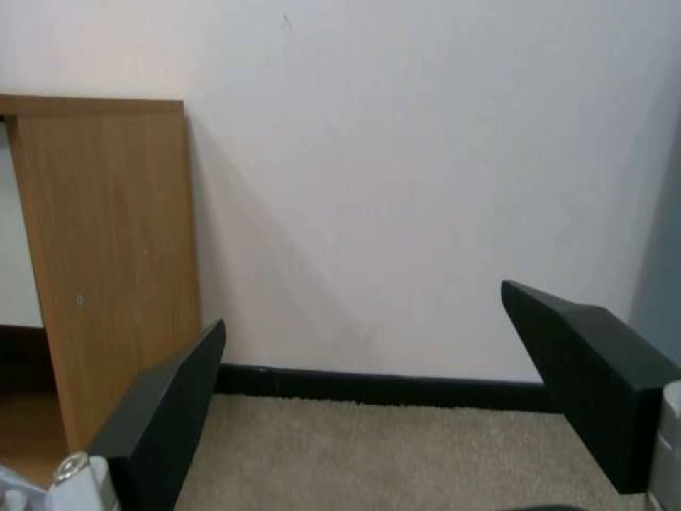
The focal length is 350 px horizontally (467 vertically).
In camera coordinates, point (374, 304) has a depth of 68 centimeters.
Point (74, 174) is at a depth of 36 centimeters.
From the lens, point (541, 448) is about 67 centimeters away.
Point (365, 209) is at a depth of 63 centimeters.
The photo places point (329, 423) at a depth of 70 centimeters.
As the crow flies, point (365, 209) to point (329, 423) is 33 centimeters.
